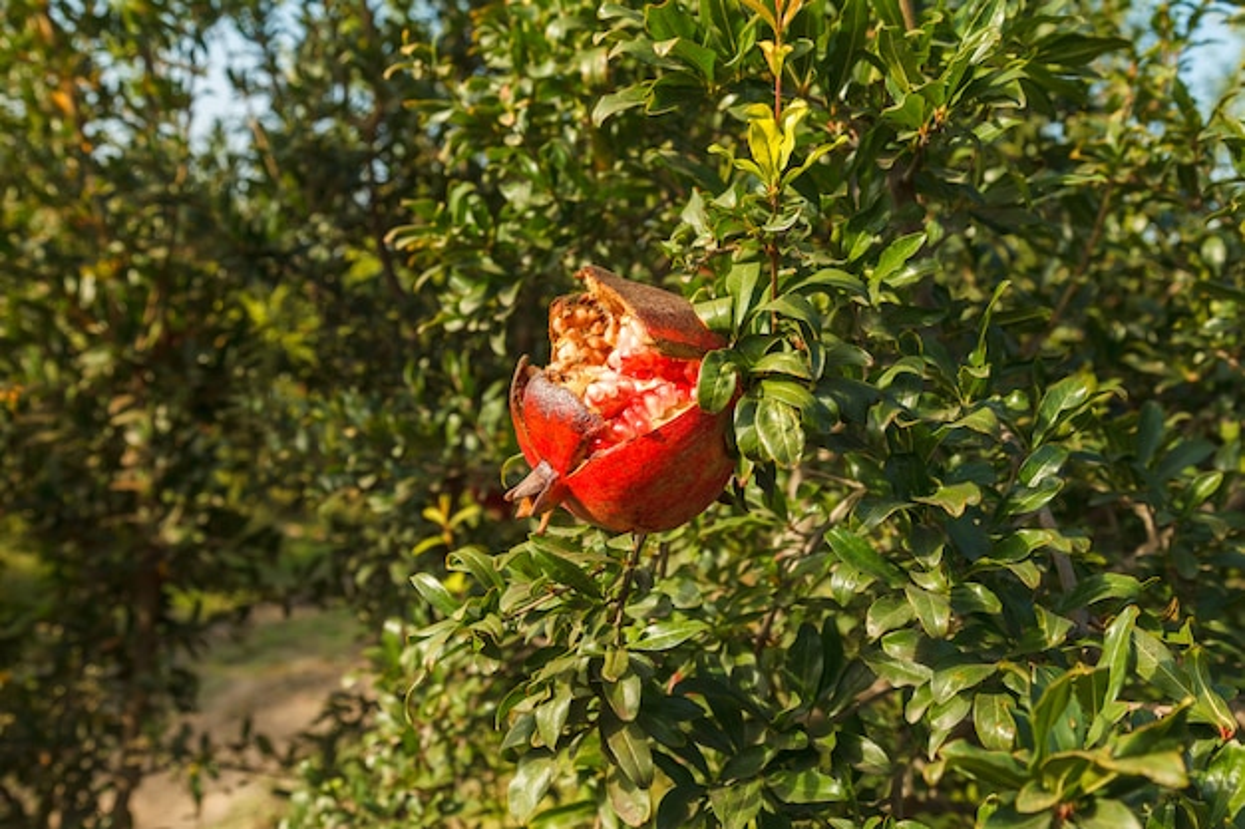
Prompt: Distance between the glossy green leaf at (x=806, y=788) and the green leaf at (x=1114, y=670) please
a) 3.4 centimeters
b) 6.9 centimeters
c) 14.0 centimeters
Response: c

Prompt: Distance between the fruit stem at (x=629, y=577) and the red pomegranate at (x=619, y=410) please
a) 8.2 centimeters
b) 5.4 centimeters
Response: a

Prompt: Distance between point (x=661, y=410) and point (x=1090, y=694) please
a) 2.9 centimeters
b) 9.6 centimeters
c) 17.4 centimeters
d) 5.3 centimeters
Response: c

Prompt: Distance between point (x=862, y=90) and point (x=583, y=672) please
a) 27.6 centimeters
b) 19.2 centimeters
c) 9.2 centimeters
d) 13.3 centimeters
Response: a

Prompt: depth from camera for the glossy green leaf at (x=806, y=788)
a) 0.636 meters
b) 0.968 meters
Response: a

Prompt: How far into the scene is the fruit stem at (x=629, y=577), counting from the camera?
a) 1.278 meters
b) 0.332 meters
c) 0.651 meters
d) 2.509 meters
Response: c

